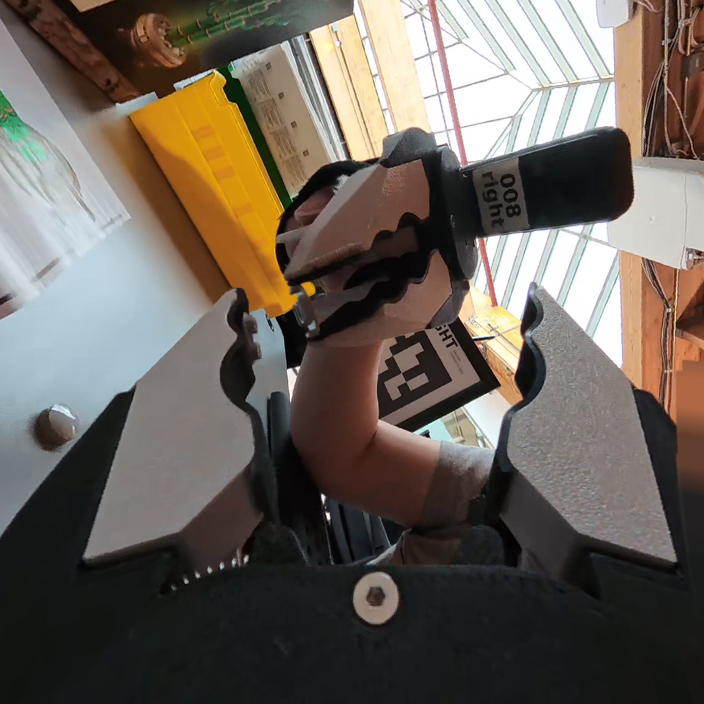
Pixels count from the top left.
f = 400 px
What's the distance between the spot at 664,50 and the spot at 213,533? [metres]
3.00 metres

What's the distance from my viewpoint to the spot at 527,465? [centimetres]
7 centimetres

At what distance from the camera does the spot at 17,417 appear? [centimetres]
16 centimetres

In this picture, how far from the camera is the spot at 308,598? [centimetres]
5 centimetres

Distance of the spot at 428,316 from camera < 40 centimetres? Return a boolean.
true

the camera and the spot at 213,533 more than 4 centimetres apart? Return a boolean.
true

